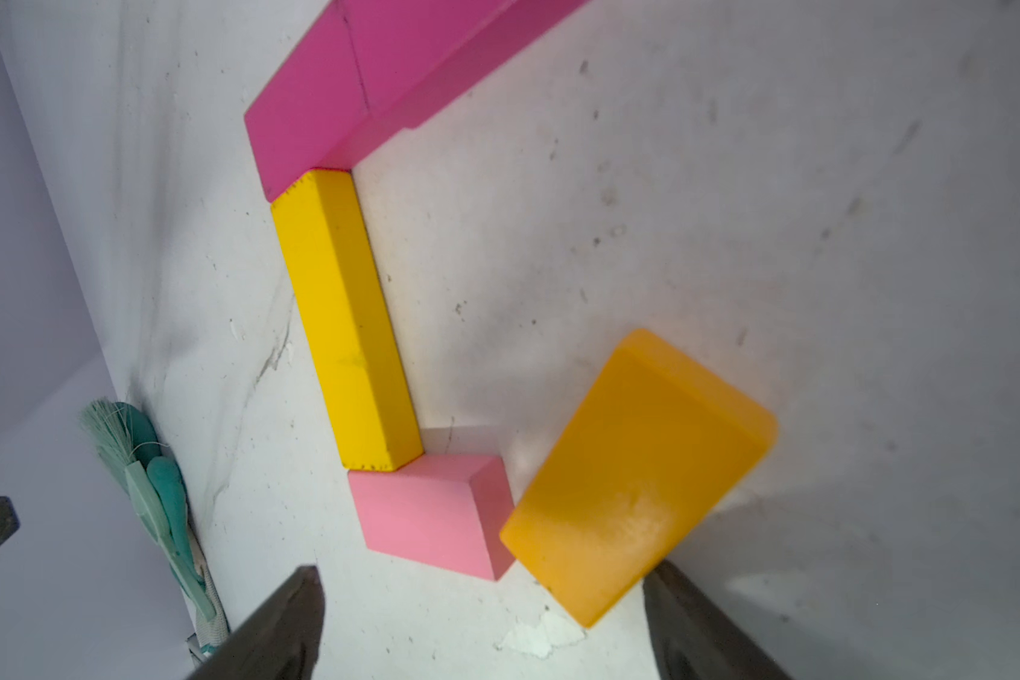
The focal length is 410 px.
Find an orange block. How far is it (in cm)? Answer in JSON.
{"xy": [639, 478], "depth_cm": 8.2}
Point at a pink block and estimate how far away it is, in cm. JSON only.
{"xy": [434, 520], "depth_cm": 12.4}
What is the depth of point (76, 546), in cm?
44.7
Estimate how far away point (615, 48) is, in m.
0.080
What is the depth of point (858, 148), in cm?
6.3
